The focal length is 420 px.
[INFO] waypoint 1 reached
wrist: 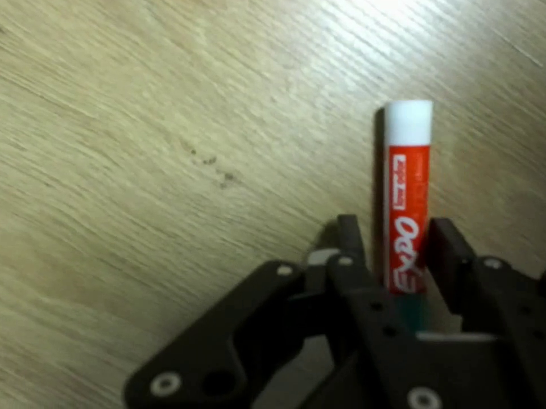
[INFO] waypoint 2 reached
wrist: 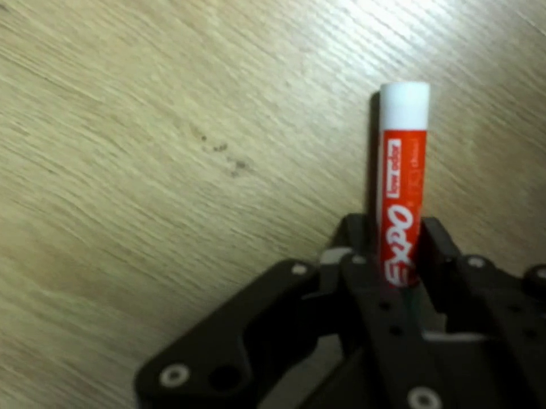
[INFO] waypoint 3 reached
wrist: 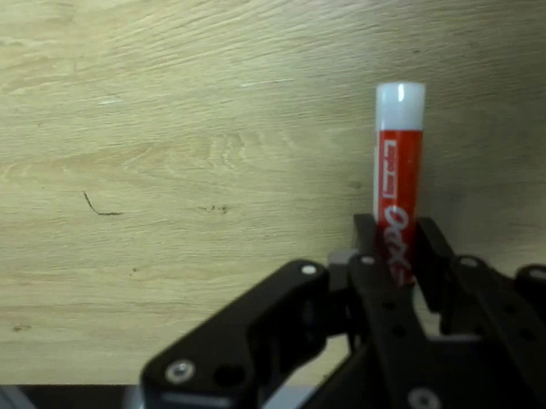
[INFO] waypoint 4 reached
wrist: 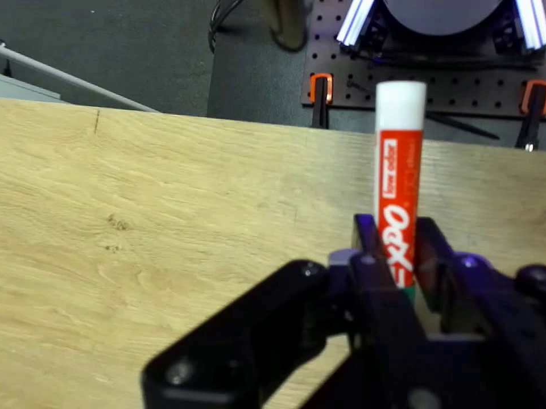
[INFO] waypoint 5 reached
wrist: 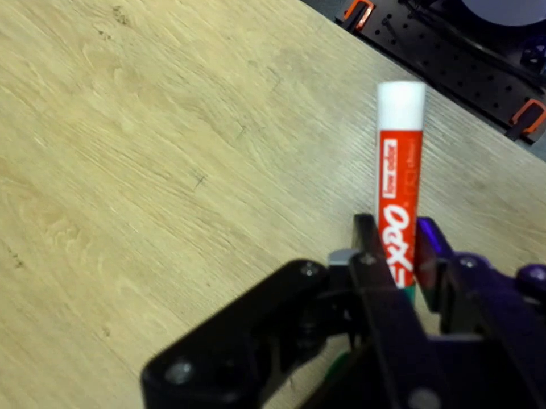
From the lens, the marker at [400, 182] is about 16 cm away.
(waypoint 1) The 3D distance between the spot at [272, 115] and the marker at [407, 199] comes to 7 cm.
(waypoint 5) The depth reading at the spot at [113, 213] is 44 cm.
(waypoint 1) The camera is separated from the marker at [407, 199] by 17 cm.
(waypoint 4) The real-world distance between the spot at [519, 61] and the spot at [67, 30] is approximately 138 cm.
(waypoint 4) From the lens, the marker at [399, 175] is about 15 cm away.
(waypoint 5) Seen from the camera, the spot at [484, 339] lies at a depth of 9 cm.
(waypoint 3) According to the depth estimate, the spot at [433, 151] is 32 cm from the camera.
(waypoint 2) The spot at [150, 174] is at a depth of 18 cm.
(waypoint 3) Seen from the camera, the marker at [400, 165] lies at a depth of 15 cm.
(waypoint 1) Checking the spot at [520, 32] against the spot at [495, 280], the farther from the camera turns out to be the spot at [520, 32].
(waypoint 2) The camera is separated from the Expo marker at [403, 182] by 15 cm.
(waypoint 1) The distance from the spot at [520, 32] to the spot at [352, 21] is 7 cm.
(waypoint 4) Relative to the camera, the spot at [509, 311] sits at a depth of 9 cm.
